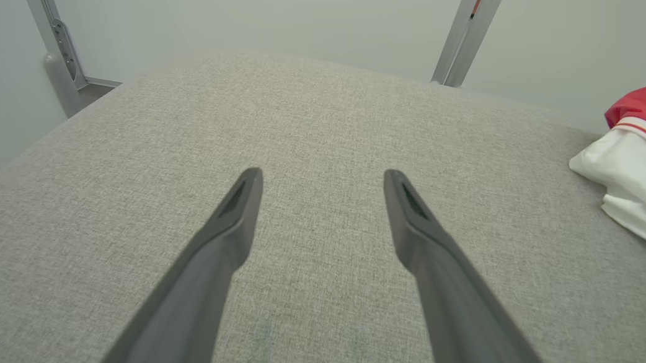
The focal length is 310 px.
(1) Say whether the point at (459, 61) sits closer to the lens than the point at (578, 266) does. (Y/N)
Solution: N
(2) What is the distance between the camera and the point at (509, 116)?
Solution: The depth is 36.2 centimeters.
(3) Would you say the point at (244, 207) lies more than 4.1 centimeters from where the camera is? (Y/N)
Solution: Y
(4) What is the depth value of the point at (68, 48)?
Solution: 78.1 centimeters, roughly.
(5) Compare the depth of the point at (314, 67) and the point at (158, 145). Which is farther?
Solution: The more distant is the point at (314, 67).
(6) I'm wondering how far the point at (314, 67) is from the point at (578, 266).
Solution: It's about 34.1 centimeters.
